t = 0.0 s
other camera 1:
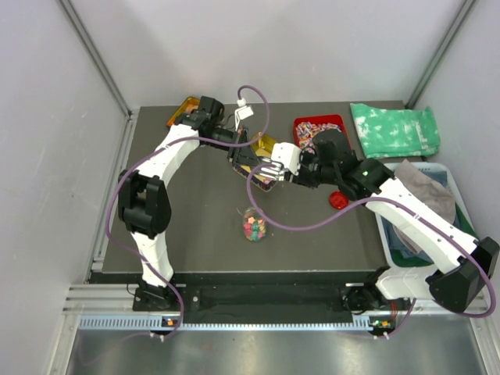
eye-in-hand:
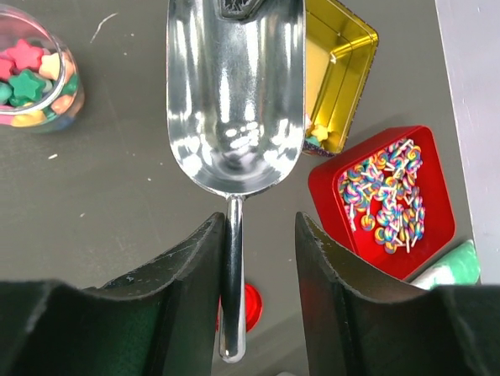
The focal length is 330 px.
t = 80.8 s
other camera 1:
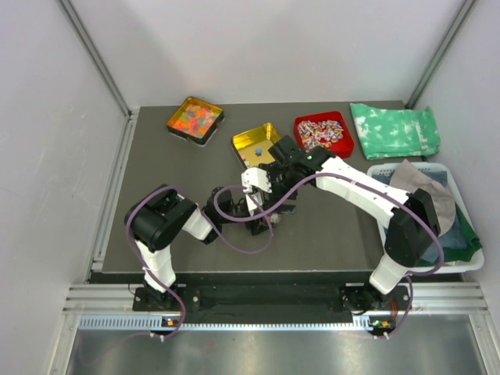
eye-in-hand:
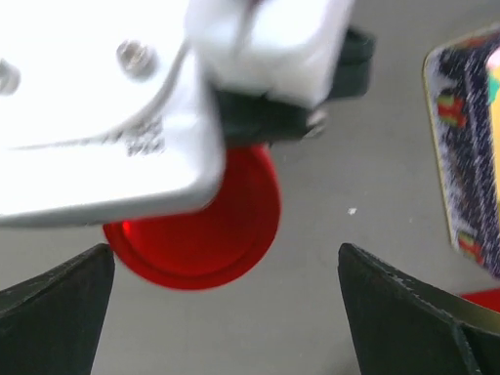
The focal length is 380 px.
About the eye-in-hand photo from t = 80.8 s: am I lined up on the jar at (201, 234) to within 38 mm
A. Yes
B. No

A. Yes

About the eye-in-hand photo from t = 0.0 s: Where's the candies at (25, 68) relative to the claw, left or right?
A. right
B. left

B. left

